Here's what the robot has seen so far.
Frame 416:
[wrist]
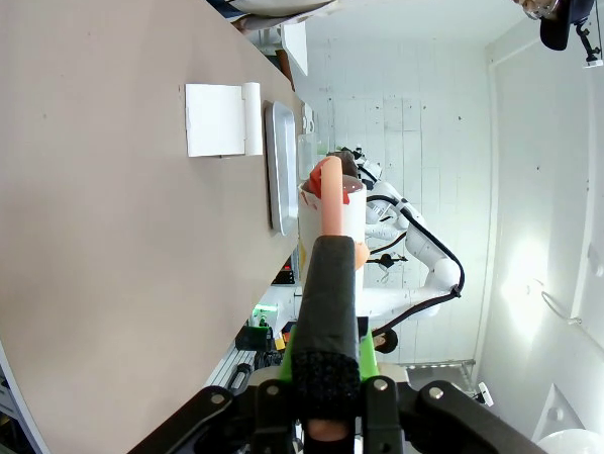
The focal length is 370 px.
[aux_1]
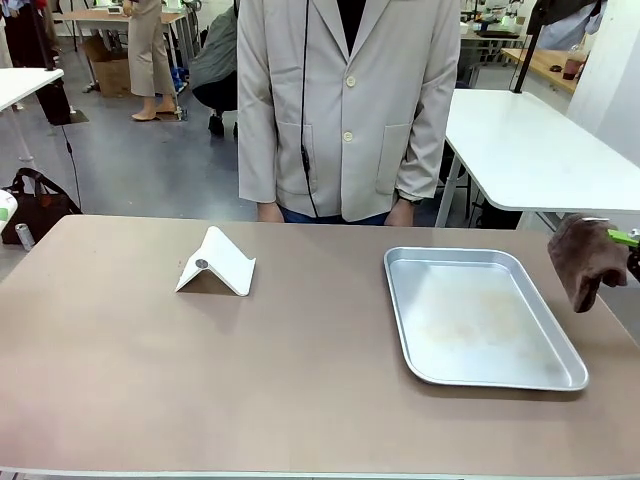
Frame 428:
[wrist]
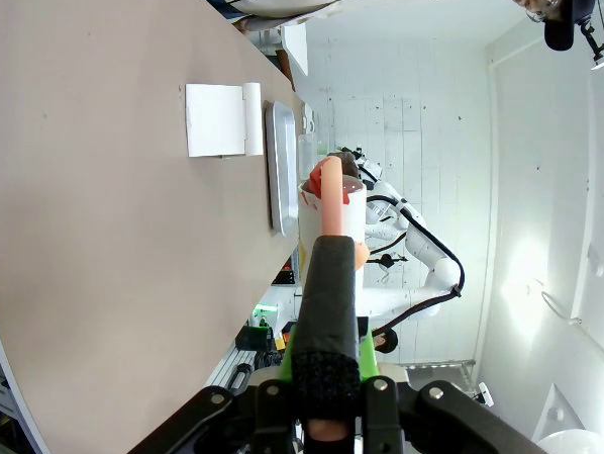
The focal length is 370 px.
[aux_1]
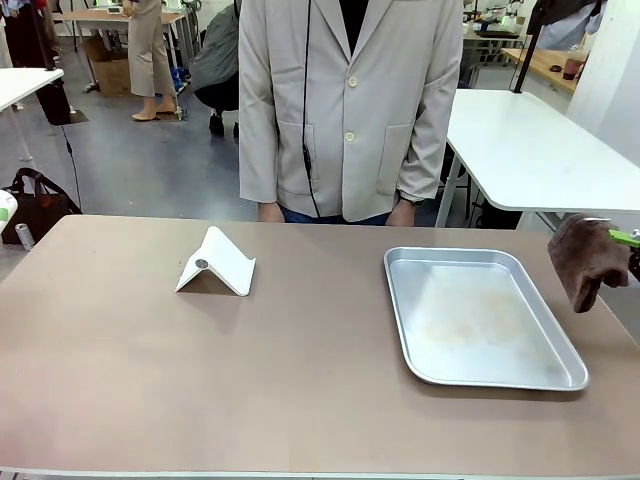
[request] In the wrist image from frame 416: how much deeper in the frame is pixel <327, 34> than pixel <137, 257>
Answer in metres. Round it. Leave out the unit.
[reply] 3.13
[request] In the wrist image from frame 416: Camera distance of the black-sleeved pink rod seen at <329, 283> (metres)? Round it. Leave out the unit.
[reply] 0.14
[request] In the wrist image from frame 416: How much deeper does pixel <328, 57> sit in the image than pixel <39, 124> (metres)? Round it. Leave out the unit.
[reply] 3.43
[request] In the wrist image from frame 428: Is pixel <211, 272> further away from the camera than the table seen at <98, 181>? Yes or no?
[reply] Yes.
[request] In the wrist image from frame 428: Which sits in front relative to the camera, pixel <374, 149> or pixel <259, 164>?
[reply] pixel <259, 164>
